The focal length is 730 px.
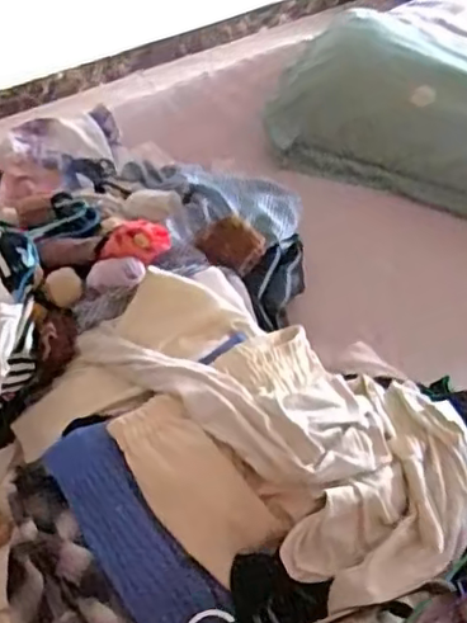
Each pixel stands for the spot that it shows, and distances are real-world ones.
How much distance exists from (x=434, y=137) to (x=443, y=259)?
0.20 metres

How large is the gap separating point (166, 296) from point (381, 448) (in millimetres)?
332

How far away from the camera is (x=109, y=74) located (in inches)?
91.74

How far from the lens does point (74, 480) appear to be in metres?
0.81

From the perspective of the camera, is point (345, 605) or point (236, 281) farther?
point (236, 281)

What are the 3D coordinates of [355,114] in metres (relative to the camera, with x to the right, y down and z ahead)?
(0.208, -0.326, 1.310)

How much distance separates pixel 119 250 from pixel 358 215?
468 millimetres

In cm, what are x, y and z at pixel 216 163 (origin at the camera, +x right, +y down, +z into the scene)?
(-2.9, -25.5, 135.2)

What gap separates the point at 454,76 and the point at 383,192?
211mm

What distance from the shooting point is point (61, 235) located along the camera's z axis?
1.05 m

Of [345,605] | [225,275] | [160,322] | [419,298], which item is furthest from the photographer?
[419,298]

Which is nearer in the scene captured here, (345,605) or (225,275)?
(345,605)

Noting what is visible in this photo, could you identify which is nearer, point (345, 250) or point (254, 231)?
point (254, 231)

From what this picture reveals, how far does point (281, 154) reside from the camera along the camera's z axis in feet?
4.42

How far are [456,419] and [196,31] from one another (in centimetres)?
192.0

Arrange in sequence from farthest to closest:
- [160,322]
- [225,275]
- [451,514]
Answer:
[225,275] > [160,322] > [451,514]

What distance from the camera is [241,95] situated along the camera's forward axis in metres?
1.46

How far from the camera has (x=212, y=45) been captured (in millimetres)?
2523

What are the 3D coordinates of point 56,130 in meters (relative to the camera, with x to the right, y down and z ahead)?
(-0.310, -0.310, 1.364)

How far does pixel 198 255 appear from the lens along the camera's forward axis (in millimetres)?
1033

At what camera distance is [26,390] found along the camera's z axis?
36.06 inches

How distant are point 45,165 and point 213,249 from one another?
389mm

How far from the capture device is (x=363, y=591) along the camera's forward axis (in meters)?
0.73
